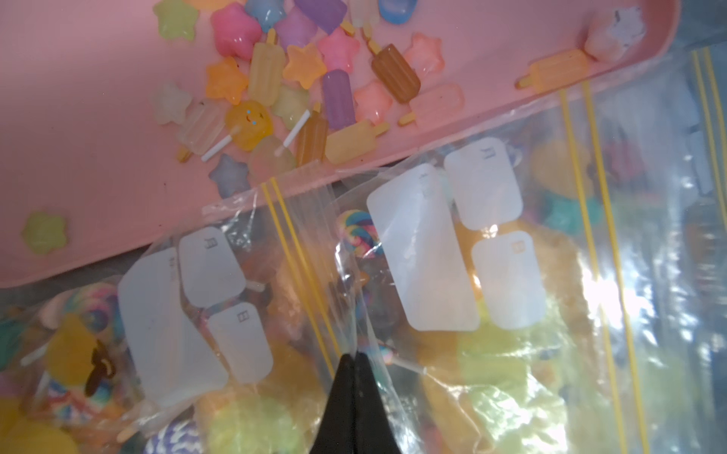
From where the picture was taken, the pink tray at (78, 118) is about 13.2 centimeters away.
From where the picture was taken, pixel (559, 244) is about 8.5 centimeters away.
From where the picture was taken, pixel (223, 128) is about 13.3 centimeters away.
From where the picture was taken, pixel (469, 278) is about 9.1 centimeters away.
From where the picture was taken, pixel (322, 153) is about 13.3 centimeters away.
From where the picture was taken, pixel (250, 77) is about 13.2 centimeters away.
